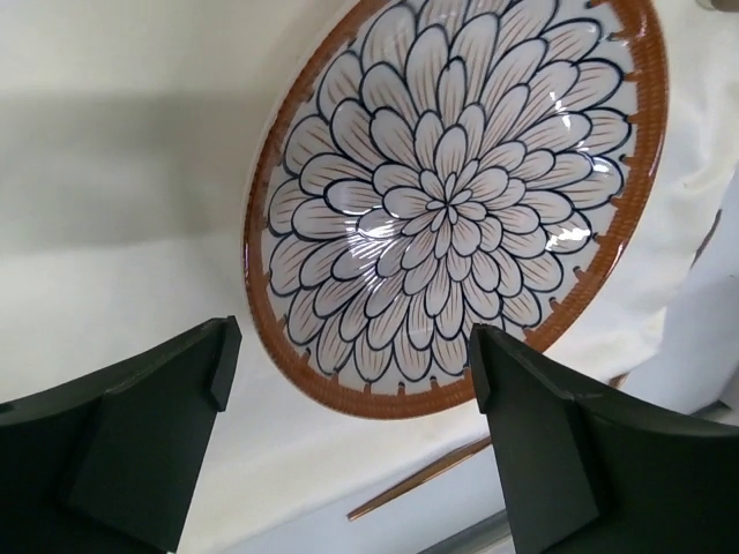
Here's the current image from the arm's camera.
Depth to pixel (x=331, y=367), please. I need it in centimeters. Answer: 20.2 cm
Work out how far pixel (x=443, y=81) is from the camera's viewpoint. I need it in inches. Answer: 7.1 in
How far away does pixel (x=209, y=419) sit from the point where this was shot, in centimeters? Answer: 13.3 cm
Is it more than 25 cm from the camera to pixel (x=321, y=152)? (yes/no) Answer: No
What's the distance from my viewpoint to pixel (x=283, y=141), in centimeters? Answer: 14.0 cm
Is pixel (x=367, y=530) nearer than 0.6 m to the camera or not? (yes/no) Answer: Yes
